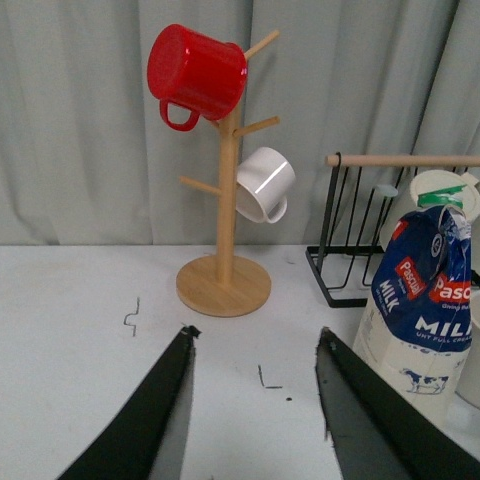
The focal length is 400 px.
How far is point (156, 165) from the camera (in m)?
0.520
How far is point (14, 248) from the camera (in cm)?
60.7
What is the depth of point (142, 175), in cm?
54.1
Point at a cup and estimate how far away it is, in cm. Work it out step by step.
Pixel: (197, 72)
Edges: (148, 67), (239, 98)
Span in pixels = sqrt((239 - 148)**2 + (98 - 67)**2) = 96 px
Actual span ~ 8.8 cm
Depth = focal length * actual span / span in pixels = 400 * 8.8 / 96 = 36.7 cm
